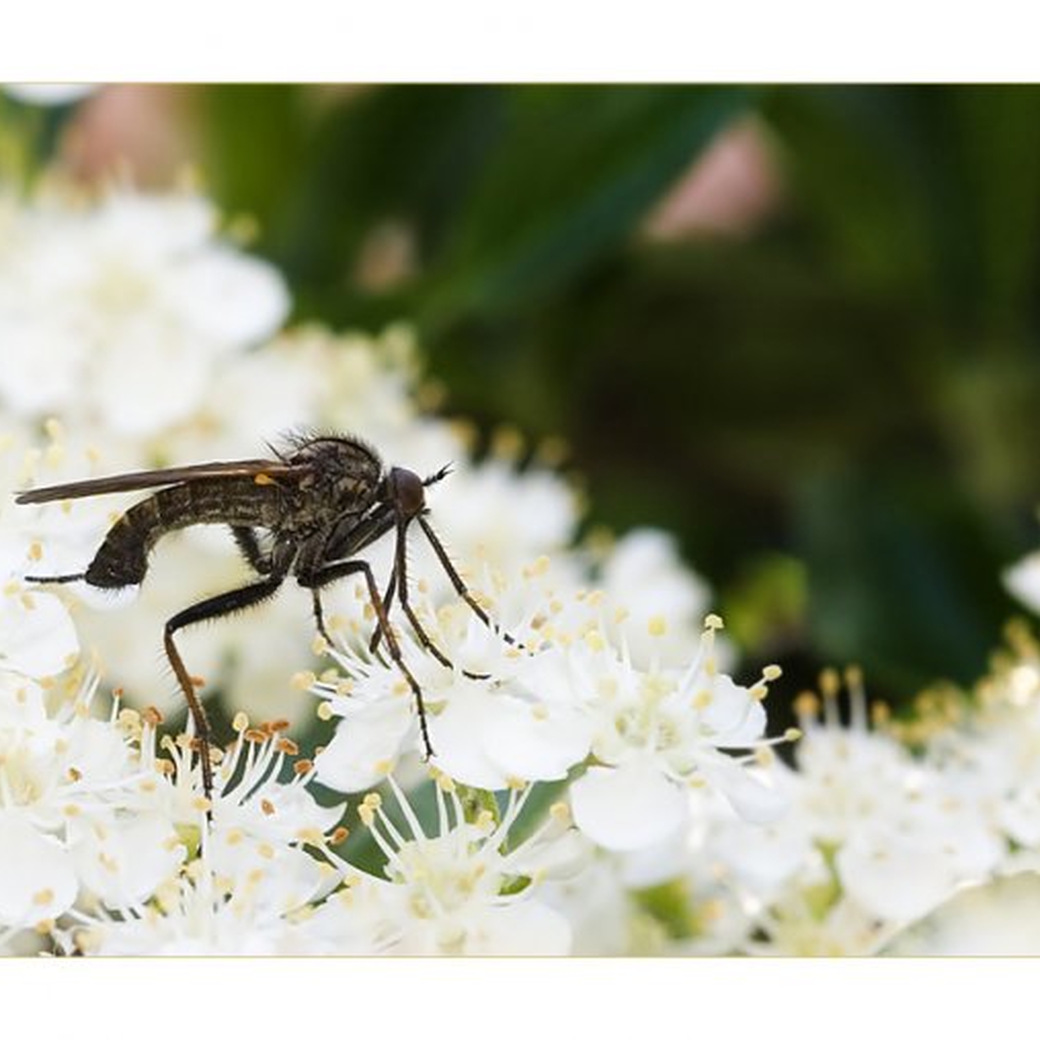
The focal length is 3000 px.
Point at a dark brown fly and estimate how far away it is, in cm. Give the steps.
Pixel: (296, 530)
Endpoints: (17, 501), (444, 550)
Apparent span = sqrt((444 - 17)**2 + (550 - 501)**2) = 430 px
Actual span ~ 1.1 cm
Depth = focal length * actual span / apparent span = 3000 * 1.1 / 430 = 7.7 cm
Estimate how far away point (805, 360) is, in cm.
11.1
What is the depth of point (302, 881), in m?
0.074
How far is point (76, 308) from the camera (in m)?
0.094
